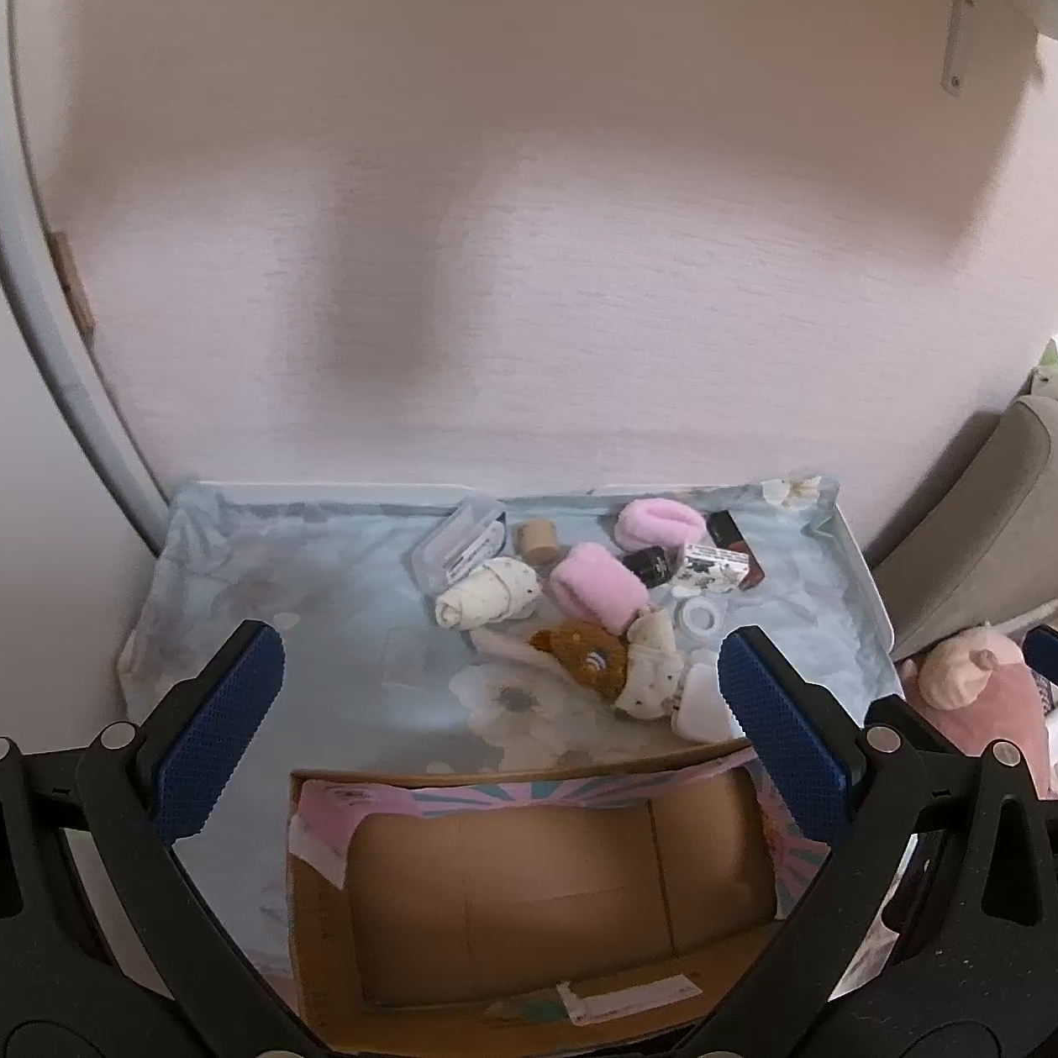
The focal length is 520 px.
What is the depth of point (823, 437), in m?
0.41
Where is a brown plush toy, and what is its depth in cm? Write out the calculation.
Position in the image: (588, 654)
Endpoints: (570, 675), (598, 626)
Span in pixels = sqrt((598 - 570)**2 + (675 - 626)**2) = 56 px
True span ~ 4.1 cm
Distance = focal length * true span / span in pixels = 520 * 4.1 / 56 = 38.1 cm
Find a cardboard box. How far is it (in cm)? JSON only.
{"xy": [672, 907], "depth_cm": 25.4}
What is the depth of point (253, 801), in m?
0.33
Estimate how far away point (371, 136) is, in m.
0.22
